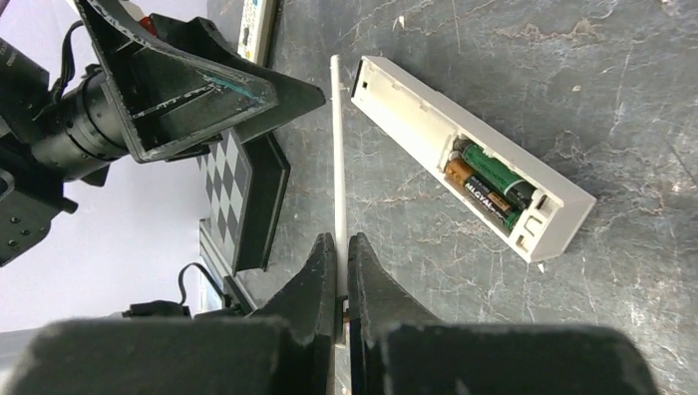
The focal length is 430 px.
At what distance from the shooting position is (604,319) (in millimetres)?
164

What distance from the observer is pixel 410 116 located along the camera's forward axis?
218 mm

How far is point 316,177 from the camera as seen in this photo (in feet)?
1.223

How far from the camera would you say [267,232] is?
0.473 meters

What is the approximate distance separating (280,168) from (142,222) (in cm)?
48.4

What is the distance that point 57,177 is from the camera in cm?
31.1

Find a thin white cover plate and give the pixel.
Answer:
(337, 151)

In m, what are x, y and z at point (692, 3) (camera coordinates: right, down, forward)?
(0.106, -0.060, 0.131)

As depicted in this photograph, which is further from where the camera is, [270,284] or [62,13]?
[62,13]

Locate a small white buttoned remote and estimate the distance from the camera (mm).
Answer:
(254, 12), 406 mm

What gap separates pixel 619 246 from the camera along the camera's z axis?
15.7 centimetres

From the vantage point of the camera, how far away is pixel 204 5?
730 mm

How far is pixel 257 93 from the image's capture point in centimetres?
23.0

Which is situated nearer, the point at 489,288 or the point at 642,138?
the point at 642,138

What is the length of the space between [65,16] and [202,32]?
1.580 ft

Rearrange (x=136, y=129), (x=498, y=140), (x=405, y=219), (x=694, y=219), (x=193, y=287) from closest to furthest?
(x=694, y=219) < (x=498, y=140) < (x=136, y=129) < (x=405, y=219) < (x=193, y=287)

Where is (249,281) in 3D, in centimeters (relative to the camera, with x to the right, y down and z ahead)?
(-13.1, 11.1, 57.1)

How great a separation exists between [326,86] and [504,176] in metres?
0.205

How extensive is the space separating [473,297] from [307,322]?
0.167 m

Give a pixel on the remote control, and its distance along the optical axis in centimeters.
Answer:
(467, 156), 18.7 centimeters
